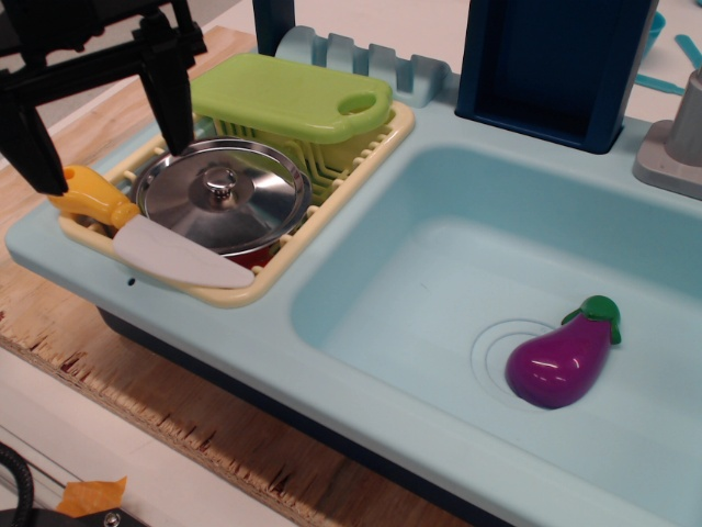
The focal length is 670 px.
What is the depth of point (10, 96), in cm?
24.8
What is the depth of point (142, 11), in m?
0.250
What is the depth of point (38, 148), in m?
0.263
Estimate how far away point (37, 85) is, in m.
0.255
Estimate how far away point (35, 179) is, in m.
0.272
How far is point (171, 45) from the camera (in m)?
0.259
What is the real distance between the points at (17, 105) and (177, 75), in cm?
6.0
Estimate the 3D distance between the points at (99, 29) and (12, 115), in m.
0.046
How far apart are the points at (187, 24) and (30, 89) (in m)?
0.065
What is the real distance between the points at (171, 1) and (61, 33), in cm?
4.2
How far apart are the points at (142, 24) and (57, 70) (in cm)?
3.7
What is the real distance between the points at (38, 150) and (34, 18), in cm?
5.3
